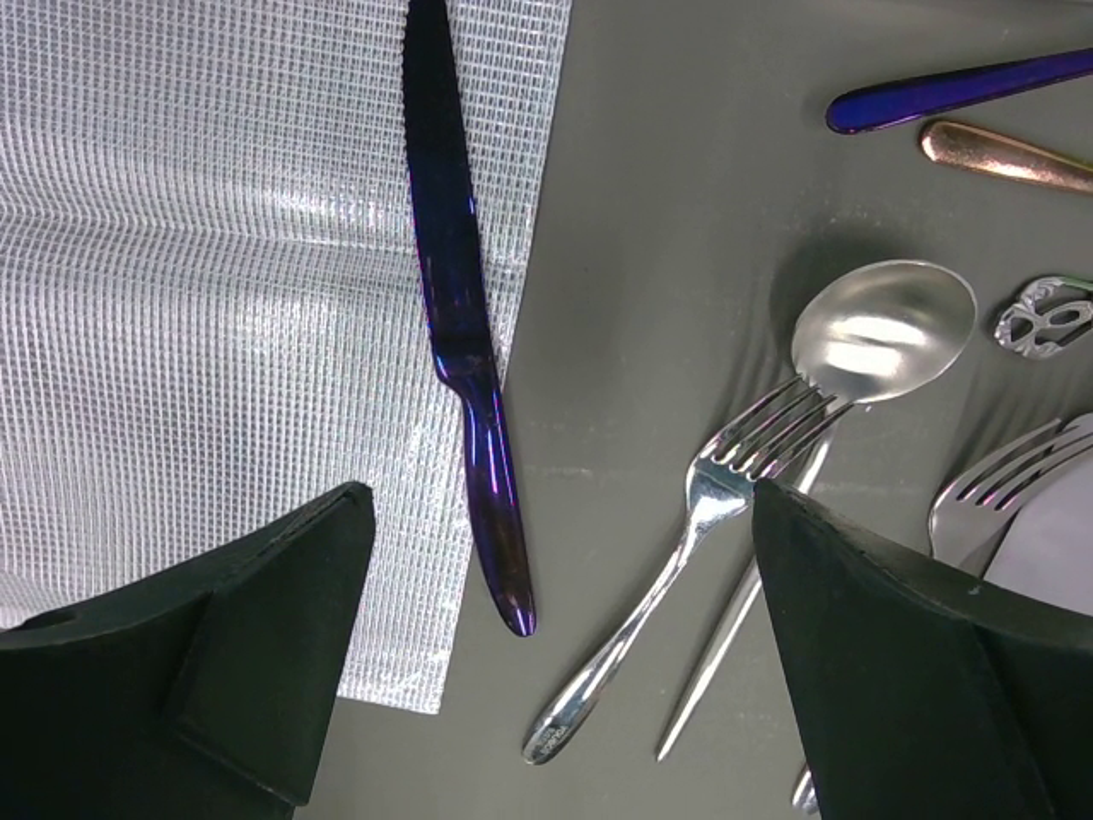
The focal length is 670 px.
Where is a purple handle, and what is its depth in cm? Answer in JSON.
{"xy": [468, 374], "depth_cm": 21.0}
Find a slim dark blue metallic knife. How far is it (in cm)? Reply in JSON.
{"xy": [446, 222], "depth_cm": 19.4}
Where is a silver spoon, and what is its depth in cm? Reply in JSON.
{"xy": [885, 328], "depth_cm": 18.5}
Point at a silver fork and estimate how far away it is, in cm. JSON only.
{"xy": [760, 443], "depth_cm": 22.0}
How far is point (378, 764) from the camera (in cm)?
27.8
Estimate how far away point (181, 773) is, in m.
0.077
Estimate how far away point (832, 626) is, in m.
0.105
